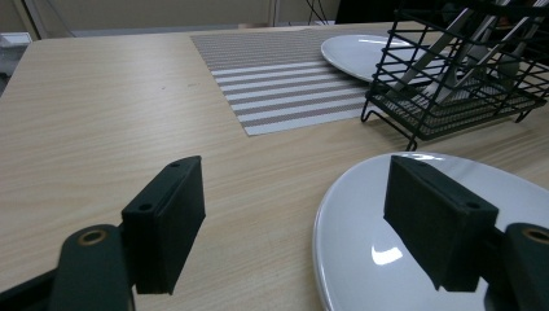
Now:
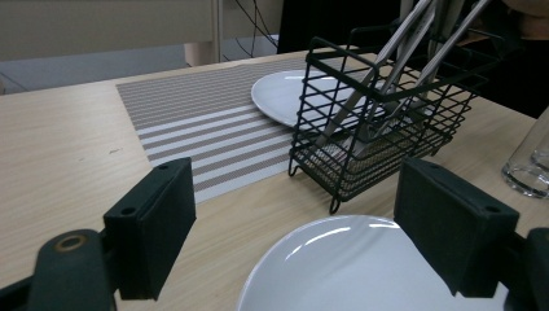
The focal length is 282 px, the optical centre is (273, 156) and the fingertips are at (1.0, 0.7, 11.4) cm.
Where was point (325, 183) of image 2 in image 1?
[406, 122]
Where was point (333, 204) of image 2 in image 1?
[411, 144]
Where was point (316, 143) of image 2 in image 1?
[395, 89]
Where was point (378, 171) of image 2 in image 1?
[462, 122]
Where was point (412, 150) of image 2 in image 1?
[498, 109]
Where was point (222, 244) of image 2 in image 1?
[296, 167]
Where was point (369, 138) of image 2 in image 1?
[457, 82]
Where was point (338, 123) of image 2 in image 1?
[420, 70]
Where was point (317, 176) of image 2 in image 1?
[397, 116]
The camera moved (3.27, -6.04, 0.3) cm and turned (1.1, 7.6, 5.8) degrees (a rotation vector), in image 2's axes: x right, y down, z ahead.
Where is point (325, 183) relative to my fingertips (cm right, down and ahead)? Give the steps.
Match in image 1: (406, 122)
Lens distortion: small
With the camera's turn undone = (406, 122) rotated by (-1.1, -7.6, -5.8) degrees = (359, 118)
Disparity in y = 118 - 183 = -65 px
Pixels from centre = 118 - 156 = -38 px
Depth = (focal length * move down - pixels from centre * move ahead) / disparity = (282 * (-6.04) - (-38) * 0.3) / (-65) = (-1703.28 - (-11.4)) / (-65) = -1691.88 / (-65) = 26.0 cm
Right of the camera = (x - centre x) * depth / focal length = (325 - 273) * 26.0 / 282 = 4.8 cm
Down from the camera = (y - centre y) * depth / focal length = (183 - 156) * 26.0 / 282 = 2.5 cm
From the fingertips = (right, down, depth) - fingertips = (4.8, 2.5, 26.0) - (1.0, 0.7, 11.4) = (3.8, 1.8, 14.6) cm
Between the fingers? no
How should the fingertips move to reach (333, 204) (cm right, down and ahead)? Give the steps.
Match in image 1: (411, 144)
Lens distortion: small
With the camera's turn undone = (411, 144) rotated by (-1.1, -7.6, -5.8) degrees = (366, 139)
Disparity in y = 139 - 204 = -65 px
Pixels from centre = 139 - 156 = -17 px
Depth = (focal length * move down - pixels from centre * move ahead) / disparity = (282 * (-6.04) - (-17) * 0.3) / (-65) = (-1703.28 - (-5.1)) / (-65) = -1698.18 / (-65) = 26.1 cm
Right of the camera = (x - centre x) * depth / focal length = (333 - 273) * 26.1 / 282 = 5.6 cm
Down from the camera = (y - centre y) * depth / focal length = (204 - 156) * 26.1 / 282 = 4.4 cm
From the fingertips = (right, down, depth) - fingertips = (5.6, 4.4, 26.1) - (1.0, 0.7, 11.4) = (4.6, 3.7, 14.7) cm
Between the fingers? no
